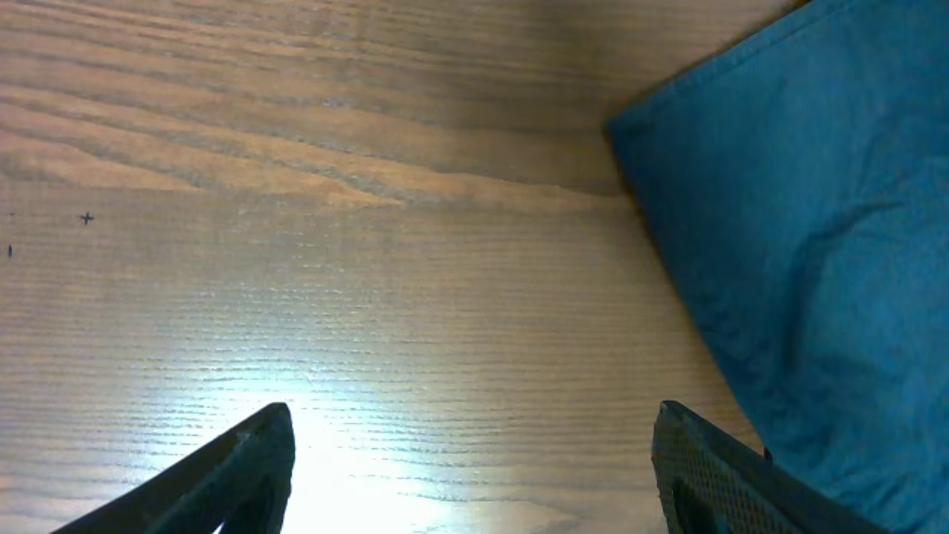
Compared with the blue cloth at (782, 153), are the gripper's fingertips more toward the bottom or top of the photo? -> bottom
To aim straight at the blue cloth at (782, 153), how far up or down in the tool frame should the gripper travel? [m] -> up by 0.011 m
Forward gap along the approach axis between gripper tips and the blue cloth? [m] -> approximately 0.226 m
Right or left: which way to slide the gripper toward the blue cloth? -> right
